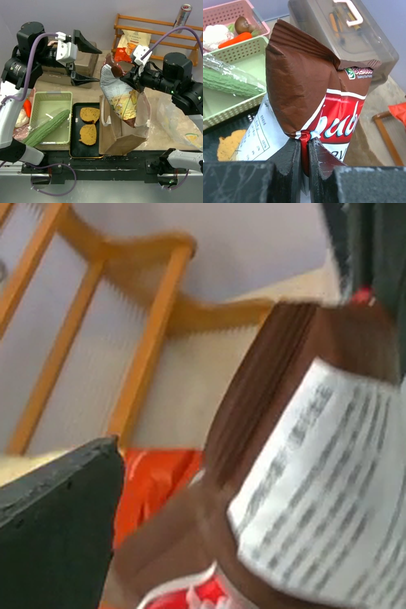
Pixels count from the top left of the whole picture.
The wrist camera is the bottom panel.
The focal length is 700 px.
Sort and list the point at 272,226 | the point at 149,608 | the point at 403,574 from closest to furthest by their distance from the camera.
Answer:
the point at 403,574 → the point at 149,608 → the point at 272,226

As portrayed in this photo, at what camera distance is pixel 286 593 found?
219 mm

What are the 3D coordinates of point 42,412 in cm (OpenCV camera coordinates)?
(-16.1, 0.5, 80.0)

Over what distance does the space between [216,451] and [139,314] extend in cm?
74.7

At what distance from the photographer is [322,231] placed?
34.98 inches

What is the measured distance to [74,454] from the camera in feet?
0.465

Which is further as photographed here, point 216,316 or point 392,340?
point 216,316

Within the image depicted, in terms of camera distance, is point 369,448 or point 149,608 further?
point 149,608

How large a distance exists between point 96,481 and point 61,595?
0.074 feet

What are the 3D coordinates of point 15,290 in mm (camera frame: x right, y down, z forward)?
(-162, -105, 673)

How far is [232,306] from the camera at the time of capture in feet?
2.968

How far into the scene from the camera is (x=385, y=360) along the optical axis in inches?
7.80

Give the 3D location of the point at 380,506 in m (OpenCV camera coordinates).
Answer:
(0.053, 0.031, 0.208)

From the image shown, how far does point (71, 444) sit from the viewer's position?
82.9 centimetres

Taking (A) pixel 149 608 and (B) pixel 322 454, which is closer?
(B) pixel 322 454

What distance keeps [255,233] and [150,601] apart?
2.320 feet

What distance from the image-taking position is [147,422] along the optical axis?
92.4 centimetres

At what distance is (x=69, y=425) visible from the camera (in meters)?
0.831

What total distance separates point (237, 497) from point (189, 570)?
0.140ft

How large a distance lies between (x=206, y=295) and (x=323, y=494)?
833mm

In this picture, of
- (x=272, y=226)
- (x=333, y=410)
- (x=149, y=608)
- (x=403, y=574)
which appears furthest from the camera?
(x=272, y=226)

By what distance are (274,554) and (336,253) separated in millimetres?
99

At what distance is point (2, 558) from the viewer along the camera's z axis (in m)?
0.108
